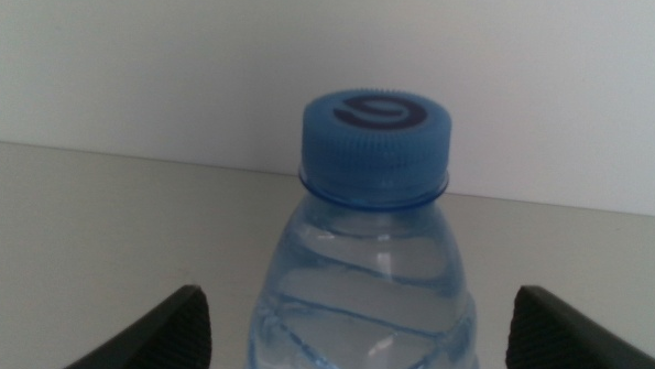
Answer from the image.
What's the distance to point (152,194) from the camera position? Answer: roughly 39.2 cm
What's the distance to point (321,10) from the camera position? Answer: roughly 33.8 cm
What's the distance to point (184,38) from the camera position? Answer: roughly 36.8 cm
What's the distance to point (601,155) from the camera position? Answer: roughly 36.3 cm
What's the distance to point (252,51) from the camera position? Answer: roughly 36.4 cm
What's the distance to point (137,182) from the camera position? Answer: roughly 40.7 cm
